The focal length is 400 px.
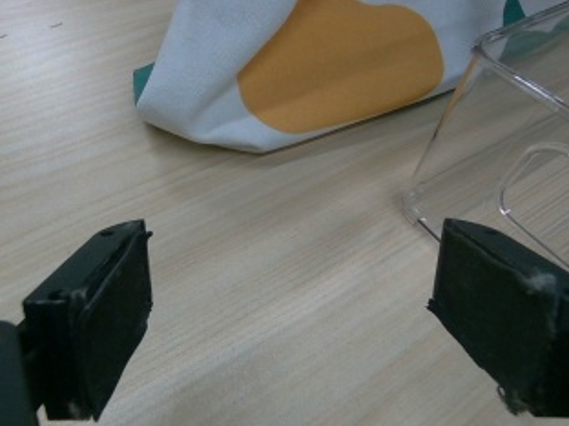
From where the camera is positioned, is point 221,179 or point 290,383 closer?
point 290,383

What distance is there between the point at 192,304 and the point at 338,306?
5.7cm

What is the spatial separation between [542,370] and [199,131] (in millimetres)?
152

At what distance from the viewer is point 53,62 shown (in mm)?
235

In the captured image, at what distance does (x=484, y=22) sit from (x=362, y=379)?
19.0 centimetres

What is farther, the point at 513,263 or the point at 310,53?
the point at 310,53

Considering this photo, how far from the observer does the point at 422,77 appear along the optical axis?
21.0 cm

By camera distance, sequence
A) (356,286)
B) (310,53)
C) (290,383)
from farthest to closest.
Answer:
(310,53) → (356,286) → (290,383)

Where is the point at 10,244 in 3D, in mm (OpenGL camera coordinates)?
(-114, -13, -157)

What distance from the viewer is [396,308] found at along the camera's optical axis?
6.26 inches

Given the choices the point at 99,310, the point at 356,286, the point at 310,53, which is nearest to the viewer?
the point at 99,310

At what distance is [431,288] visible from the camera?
0.165 metres

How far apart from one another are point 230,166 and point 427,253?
100 mm

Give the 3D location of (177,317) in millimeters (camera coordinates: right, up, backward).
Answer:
(-40, -39, -146)

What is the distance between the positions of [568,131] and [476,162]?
36mm

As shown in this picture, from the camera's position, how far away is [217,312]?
150 millimetres

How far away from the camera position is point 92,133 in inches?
7.90

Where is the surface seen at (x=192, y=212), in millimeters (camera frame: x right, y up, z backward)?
(-42, 0, -177)

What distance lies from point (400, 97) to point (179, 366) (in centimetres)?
16.7

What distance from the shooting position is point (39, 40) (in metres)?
0.248

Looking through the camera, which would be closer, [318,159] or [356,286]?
[356,286]

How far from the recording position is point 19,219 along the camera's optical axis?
0.539 feet

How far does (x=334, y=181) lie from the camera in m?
0.197
